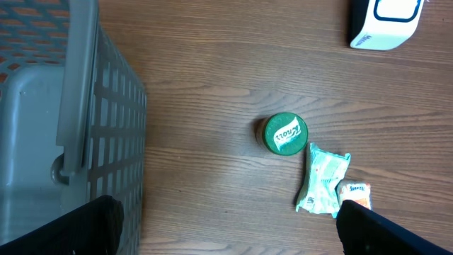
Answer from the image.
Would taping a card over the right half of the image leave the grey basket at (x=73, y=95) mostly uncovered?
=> yes
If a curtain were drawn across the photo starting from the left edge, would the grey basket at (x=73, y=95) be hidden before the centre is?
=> yes
